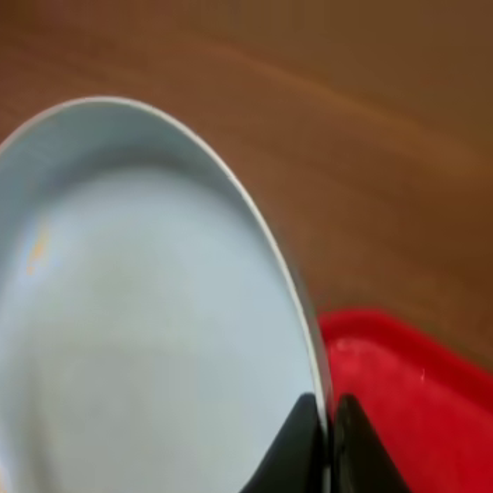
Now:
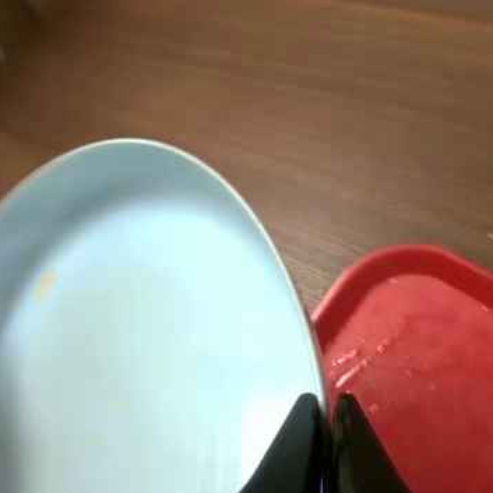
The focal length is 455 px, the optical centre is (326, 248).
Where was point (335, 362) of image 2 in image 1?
hidden
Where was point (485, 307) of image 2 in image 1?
[424, 375]
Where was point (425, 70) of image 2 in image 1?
[364, 152]
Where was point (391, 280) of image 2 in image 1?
[339, 344]
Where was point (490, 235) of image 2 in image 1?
[425, 309]
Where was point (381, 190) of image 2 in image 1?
[327, 256]
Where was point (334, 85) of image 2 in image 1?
[279, 149]
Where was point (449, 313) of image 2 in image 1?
[393, 379]
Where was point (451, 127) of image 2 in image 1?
[389, 208]
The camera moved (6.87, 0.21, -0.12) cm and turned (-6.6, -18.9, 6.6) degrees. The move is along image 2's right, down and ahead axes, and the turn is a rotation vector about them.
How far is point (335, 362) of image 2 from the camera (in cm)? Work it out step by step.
Match in image 1: hidden, so can't triangulate
Depth ≈ 26.5 cm
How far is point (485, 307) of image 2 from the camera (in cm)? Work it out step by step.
Match in image 1: (424, 375)
Lens distortion: small
Corrected for the turn = (424, 375) rotated by (6.6, 18.9, -6.6) degrees = (608, 311)
Disparity in x = 608 - 485 = 123 px
Pixels from centre = 608 - 326 = 282 px
Depth = (focal length × move right - pixels from centre × move ahead) / disparity = (455 × 6.87 - 282 × (-0.12)) / 123 = (3125.85 - (-33.84)) / 123 = 3159.69 / 123 = 25.7 cm
